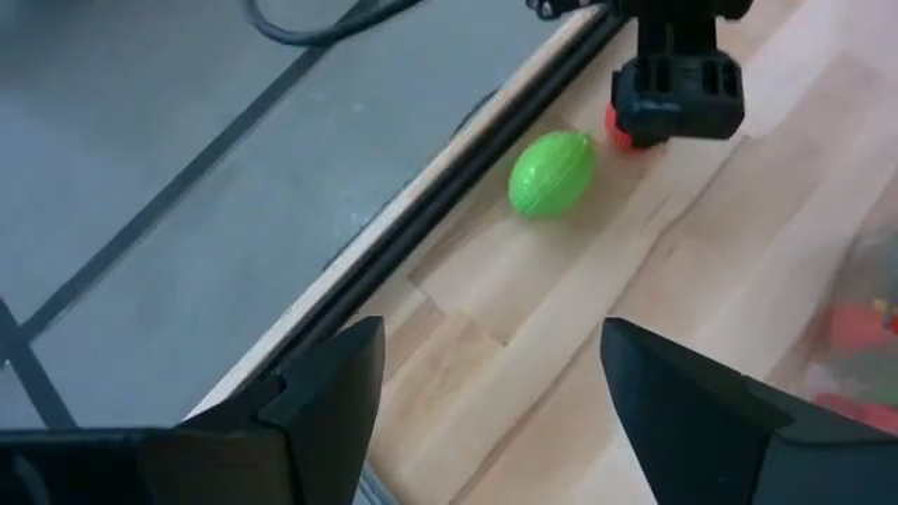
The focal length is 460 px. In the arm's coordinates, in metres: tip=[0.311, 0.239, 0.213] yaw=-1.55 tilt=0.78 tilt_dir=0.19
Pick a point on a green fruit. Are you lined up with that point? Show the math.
Green fruit: pixel (553, 173)
Spot straight below the gripper: (523, 411)
Offset right in the image ≈ 0.030 m
Offset up in the image ≈ 0.141 m
Image right, in the arm's axes = (cos(yaw), sin(yaw)) = (cos(-1.55), sin(-1.55)) = (0.021, -1.000)
Image up, in the arm's axes = (-sin(yaw), cos(yaw)) = (1.000, 0.021)
Move = offset right · image right + offset up · image up = 0.030 · (0.021, -1.000) + 0.141 · (1.000, 0.021) = (0.142, -0.027) m
Target = tip + move = (0.311, 0.239) + (0.142, -0.027) = (0.453, 0.212) m
Distance to move = √(0.142² + (-0.027)²) = 0.145 m
Lined up (within 0.02 m)? 0.145 ≥ 0.02, so no
